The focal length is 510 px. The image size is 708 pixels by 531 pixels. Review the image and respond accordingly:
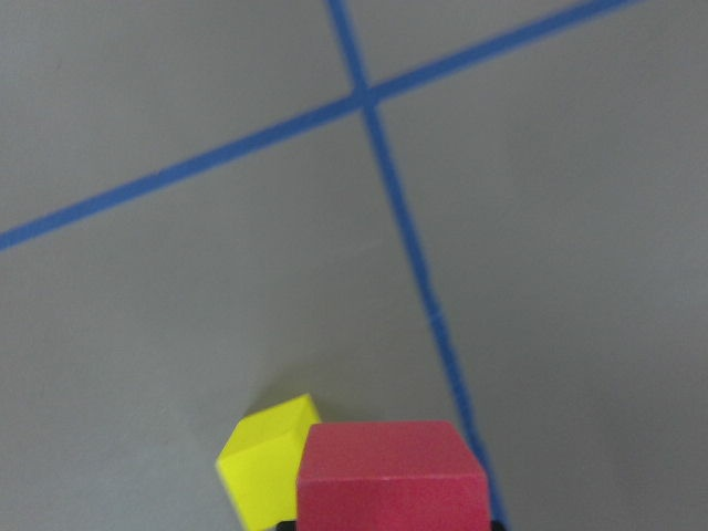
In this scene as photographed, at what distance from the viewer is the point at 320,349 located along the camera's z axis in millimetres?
345

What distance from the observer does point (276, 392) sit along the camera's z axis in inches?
13.85

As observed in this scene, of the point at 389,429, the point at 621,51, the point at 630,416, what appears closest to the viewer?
the point at 389,429

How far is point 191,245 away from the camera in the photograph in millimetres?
337

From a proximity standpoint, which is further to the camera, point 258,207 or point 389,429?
point 258,207

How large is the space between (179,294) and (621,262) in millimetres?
287

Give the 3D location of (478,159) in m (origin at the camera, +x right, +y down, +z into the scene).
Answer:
(0.077, -0.067, 0.319)

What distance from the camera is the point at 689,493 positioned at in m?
0.348

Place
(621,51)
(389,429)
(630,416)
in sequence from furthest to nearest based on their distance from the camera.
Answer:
(630,416)
(621,51)
(389,429)

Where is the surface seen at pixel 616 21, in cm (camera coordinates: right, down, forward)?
(15.5, -14.6, 30.3)

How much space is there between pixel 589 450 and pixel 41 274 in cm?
38.8

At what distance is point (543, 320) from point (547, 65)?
0.158 m

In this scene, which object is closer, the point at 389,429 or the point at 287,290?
the point at 389,429

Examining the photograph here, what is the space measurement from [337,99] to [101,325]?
0.219 m

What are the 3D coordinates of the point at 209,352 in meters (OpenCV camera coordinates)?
(-0.098, 0.058, 0.349)

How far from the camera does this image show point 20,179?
1.096 feet

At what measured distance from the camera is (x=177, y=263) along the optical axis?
339 mm

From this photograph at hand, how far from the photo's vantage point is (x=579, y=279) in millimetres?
328

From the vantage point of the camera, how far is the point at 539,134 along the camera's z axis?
1.034 feet

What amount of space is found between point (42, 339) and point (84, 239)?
3.09 inches

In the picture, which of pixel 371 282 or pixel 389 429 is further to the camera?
pixel 371 282

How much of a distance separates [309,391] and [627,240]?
8.99 inches

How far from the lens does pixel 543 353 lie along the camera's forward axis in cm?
33.7
